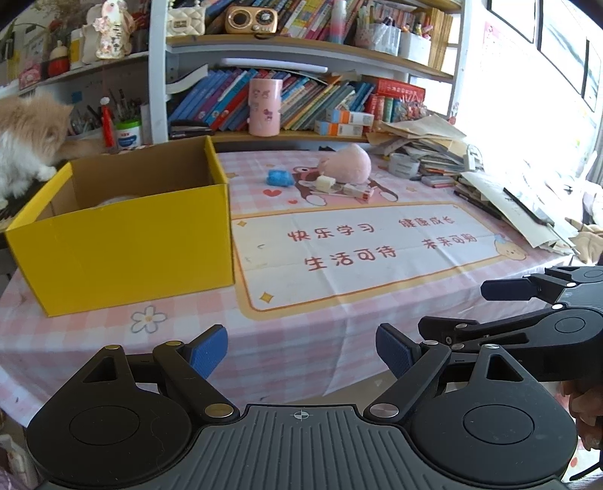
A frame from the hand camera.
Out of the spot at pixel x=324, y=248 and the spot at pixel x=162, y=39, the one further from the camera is the spot at pixel x=162, y=39.
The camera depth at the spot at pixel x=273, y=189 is 52 centimeters.
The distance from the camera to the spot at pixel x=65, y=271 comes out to 20 centimeters.
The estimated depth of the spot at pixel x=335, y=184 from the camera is 52 centimeters.
